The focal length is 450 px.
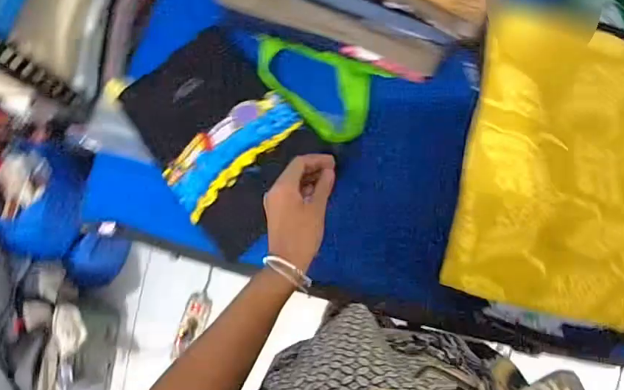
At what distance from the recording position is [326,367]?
0.295 m

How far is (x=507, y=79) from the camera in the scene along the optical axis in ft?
1.239

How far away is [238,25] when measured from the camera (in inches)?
25.59

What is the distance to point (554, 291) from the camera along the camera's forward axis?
1.136 ft

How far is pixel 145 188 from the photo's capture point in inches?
25.03

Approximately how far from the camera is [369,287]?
1.864 ft

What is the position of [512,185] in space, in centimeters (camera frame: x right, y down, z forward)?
(17.3, -1.0, 36.5)

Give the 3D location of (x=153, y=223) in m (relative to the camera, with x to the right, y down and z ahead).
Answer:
(-0.231, 0.039, 0.630)

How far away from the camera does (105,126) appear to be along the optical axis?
2.154 ft

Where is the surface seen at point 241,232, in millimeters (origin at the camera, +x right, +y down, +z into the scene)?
(-94, 50, 595)

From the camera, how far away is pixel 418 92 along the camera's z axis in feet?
1.821

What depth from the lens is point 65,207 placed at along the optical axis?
114.9cm
